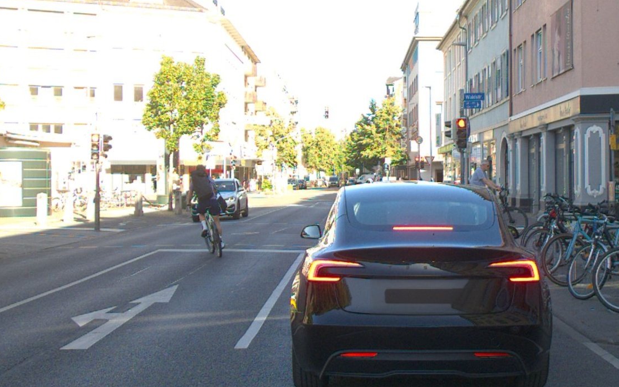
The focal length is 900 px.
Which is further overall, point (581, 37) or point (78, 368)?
point (581, 37)

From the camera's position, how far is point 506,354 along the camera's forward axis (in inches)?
221

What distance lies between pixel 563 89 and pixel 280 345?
2322cm

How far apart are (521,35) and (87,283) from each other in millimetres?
26713

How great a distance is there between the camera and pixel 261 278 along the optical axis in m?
13.7

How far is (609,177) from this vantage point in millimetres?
26522

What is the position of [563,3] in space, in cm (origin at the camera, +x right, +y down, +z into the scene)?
(838, -601, 2905)

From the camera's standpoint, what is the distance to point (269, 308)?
10529 mm

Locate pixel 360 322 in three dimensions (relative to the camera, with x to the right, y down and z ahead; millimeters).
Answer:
(329, 781, 5725)

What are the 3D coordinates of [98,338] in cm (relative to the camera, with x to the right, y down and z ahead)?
(-199, 131, 877)

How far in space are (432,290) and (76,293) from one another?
8.03m

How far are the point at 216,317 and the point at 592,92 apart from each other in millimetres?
19640

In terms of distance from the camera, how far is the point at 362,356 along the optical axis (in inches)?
224

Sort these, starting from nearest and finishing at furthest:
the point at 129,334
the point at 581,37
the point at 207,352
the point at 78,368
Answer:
the point at 78,368 < the point at 207,352 < the point at 129,334 < the point at 581,37

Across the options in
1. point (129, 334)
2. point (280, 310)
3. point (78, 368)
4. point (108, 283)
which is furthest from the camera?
point (108, 283)

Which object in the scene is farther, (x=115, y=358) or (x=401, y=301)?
(x=115, y=358)

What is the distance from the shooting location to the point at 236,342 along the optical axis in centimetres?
848

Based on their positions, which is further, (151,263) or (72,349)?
(151,263)

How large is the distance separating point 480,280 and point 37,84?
79.6 metres

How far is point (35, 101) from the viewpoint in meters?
80.9

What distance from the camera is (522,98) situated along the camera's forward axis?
3645 cm

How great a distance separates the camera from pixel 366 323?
5.76m

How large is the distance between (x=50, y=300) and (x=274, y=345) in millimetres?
4588
